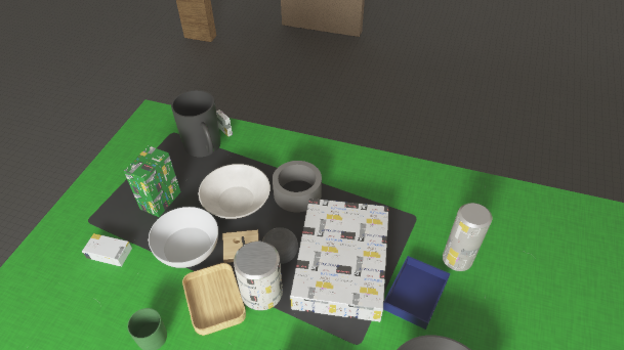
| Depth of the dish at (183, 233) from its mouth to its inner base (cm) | 4.0 |
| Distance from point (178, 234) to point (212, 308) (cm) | 17.9 |
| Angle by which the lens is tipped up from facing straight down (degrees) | 43 |
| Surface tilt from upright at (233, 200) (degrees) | 90 |
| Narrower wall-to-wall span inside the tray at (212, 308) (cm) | 8.7 |
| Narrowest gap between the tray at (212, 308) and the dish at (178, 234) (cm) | 1.2 |
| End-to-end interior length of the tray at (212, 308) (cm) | 11.3 |
